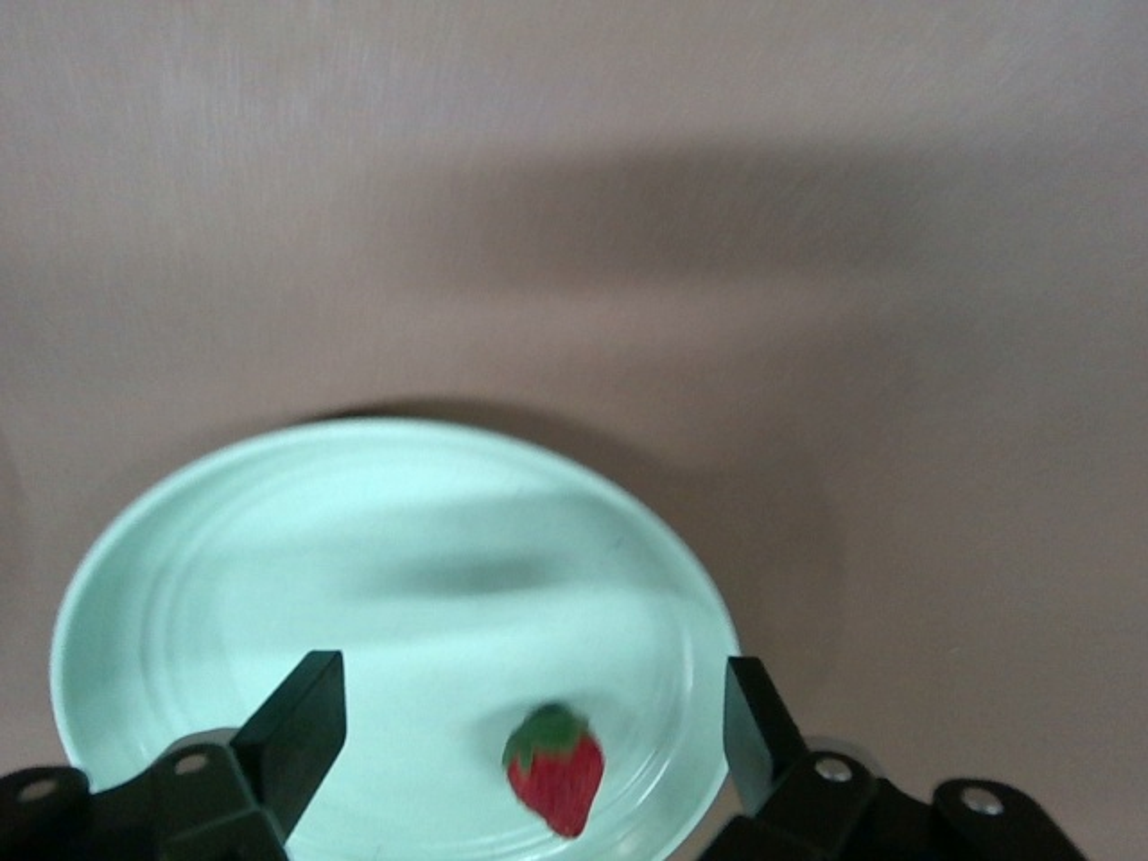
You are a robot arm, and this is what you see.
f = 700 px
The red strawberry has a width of 3.3 cm.
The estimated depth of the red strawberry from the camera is 22.5 cm.
